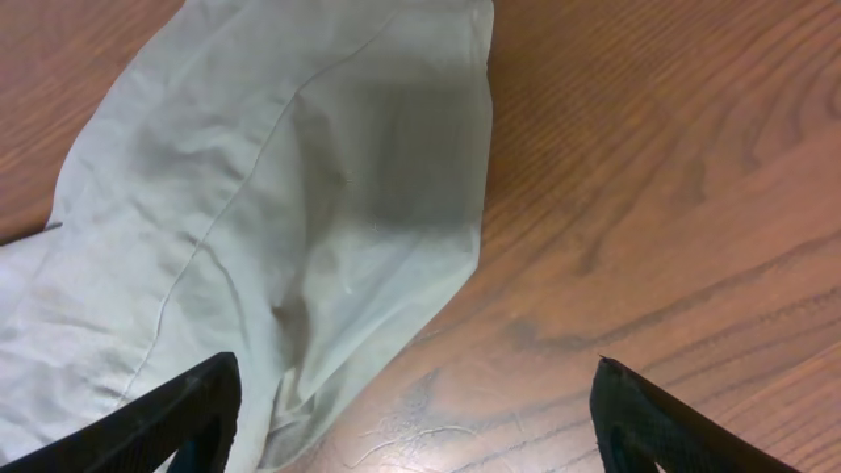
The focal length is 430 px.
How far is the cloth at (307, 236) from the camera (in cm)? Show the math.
Physical span ~ 29.0 cm
Edges: (33, 236), (478, 236)
Span in pixels = 478 - 33 = 445 px
Distance from the camera = focal length * physical span / span in pixels = 430 * 29.0 / 445 = 28.0 cm
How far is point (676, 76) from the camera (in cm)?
24.6
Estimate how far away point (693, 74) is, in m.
0.245
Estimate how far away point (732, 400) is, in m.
0.225
